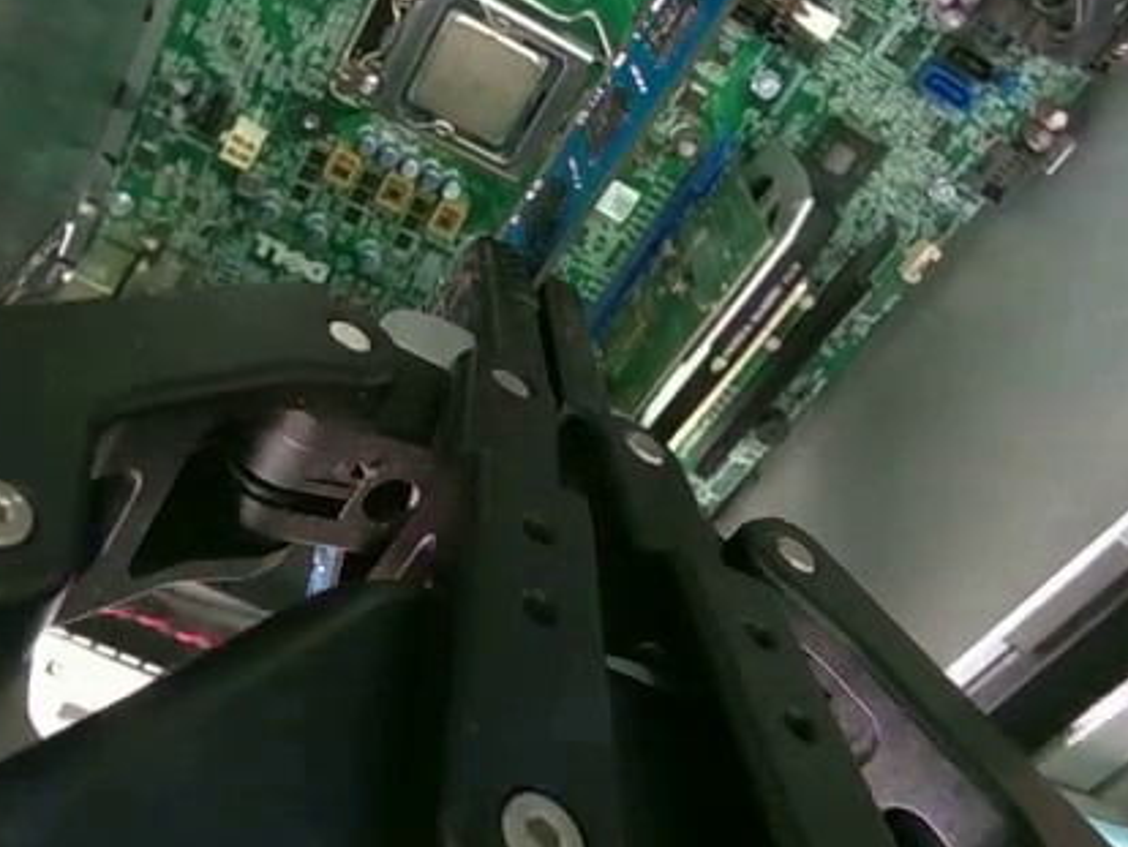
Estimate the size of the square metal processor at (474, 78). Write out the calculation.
Real size ~ 3.5 cm
Edges: (428, 55), (533, 107)
Apparent size = sqrt((533 - 428)**2 + (107 - 55)**2) = 117 px
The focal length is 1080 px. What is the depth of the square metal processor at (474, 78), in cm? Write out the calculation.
Distance = focal length * real size / apparent size = 1080 * 3.5 / 117 = 32.3 cm
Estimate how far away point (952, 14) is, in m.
0.294
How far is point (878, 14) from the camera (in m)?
0.306
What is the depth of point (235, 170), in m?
0.346
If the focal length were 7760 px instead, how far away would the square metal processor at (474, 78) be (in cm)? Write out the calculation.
Distance = focal length * real size / apparent size = 7760 * 3.5 / 117 = 232.1 cm
